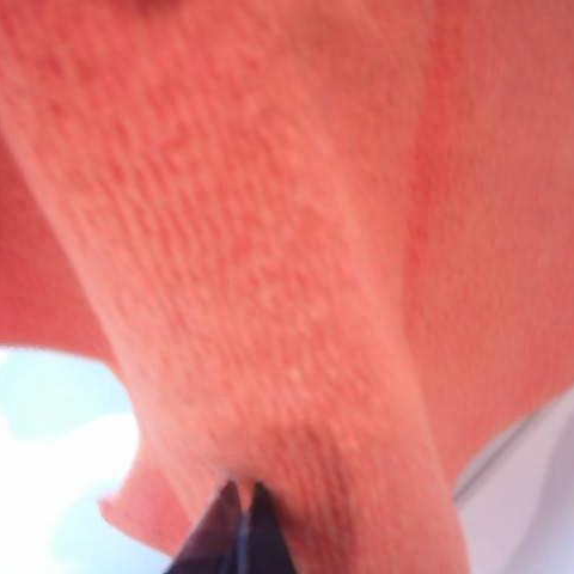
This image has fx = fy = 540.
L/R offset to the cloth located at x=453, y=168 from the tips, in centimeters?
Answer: Maybe 4.4 centimeters to the right.
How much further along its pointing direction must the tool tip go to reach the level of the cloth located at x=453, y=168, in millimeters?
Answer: Something like 53 millimeters.
